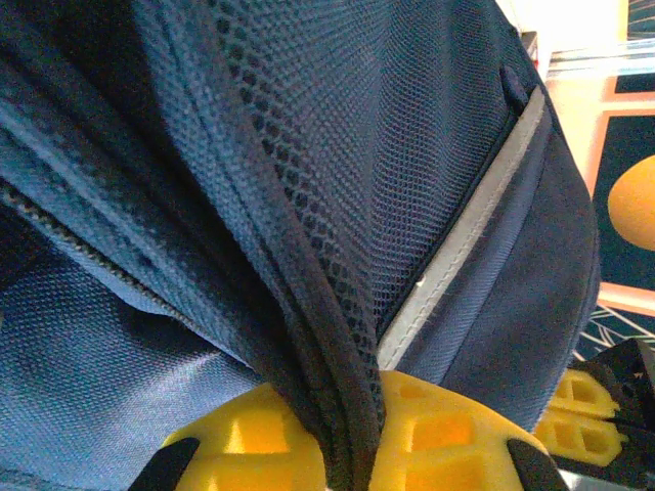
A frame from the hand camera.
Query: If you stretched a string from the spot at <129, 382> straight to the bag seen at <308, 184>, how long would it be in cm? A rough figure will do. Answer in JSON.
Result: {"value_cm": 7}
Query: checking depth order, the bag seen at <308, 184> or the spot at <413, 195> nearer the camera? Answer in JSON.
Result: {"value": "bag seen at <308, 184>"}
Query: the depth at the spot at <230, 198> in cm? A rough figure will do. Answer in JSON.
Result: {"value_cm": 6}
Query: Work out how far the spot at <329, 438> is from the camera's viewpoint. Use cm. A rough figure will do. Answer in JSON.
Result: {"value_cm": 7}
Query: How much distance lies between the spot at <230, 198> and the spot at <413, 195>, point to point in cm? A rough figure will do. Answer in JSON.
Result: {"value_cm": 7}
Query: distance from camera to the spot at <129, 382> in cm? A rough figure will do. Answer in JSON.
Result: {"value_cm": 10}
